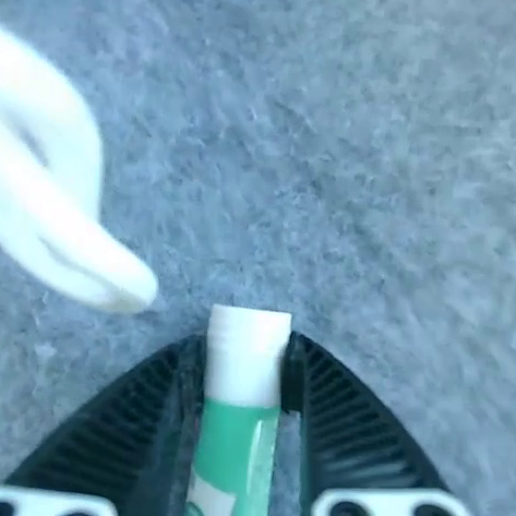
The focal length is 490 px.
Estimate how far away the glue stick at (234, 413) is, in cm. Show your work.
Real size ~ 1.7 cm
Opposite edges: (203, 410), (278, 419)
Size in pixels = sqrt((278 - 203)**2 + (419 - 410)**2) = 76 px
Distance from the camera = focal length * real size / size in pixels = 490 * 1.7 / 76 = 11.0 cm
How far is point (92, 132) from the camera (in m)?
0.131
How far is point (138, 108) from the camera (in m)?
0.132
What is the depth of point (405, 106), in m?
0.130
